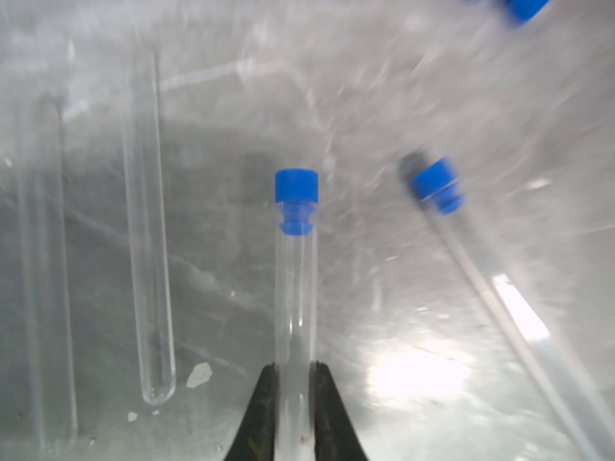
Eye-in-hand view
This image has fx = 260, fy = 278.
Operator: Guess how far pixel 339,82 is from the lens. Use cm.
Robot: 12.6cm
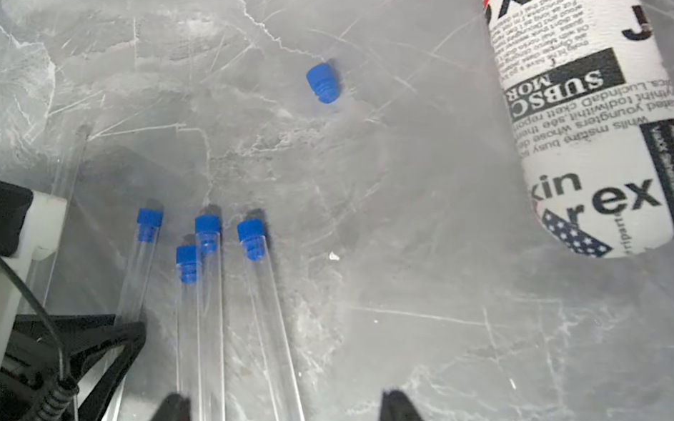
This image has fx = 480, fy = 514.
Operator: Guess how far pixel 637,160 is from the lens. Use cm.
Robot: 19.9cm
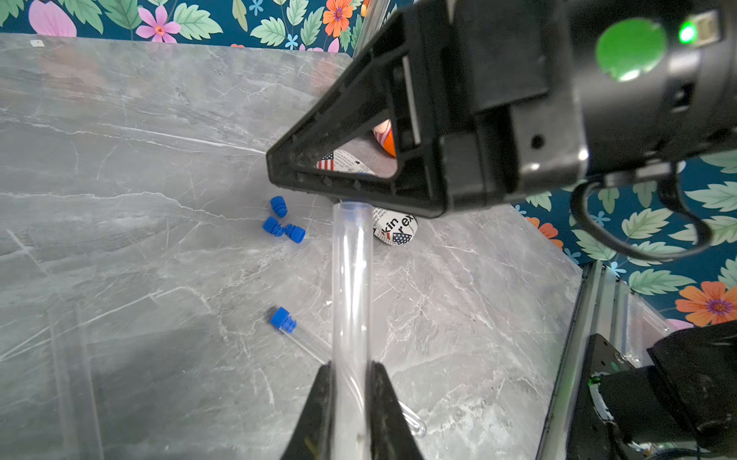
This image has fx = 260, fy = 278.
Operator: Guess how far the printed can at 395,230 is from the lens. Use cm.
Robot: 31.1cm
